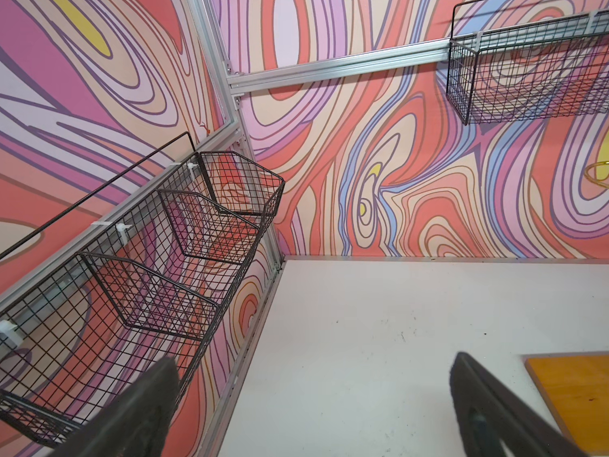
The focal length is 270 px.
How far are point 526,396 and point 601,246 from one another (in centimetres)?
43.4

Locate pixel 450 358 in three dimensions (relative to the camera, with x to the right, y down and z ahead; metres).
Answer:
(0.272, 0.227, 0.511)

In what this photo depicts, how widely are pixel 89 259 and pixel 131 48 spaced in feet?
0.913

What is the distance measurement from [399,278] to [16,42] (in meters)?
0.721

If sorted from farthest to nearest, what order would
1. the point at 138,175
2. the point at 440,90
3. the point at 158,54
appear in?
the point at 440,90
the point at 158,54
the point at 138,175

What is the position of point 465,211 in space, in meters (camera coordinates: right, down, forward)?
(0.389, -0.040, 0.649)

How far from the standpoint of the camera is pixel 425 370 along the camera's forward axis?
0.503m

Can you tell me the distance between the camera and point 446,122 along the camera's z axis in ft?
1.820

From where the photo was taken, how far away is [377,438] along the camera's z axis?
44.0 centimetres

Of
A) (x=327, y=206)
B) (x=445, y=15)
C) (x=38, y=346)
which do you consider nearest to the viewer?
(x=38, y=346)

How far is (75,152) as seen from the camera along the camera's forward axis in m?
0.303

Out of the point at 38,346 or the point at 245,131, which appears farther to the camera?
the point at 245,131

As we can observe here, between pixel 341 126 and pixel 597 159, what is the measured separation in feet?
1.692

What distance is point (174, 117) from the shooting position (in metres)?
0.453

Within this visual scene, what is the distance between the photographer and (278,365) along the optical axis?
1.857 feet

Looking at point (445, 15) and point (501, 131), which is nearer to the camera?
point (445, 15)

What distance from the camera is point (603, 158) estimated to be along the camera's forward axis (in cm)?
53.1

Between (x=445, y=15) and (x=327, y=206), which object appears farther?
(x=327, y=206)

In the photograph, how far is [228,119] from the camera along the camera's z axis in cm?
59.6

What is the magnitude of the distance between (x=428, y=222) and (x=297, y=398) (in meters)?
0.483

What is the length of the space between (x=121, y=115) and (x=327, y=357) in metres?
0.523

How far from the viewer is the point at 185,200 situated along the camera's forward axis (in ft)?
1.533

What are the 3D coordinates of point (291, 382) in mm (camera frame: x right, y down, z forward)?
(-24, 278, 534)
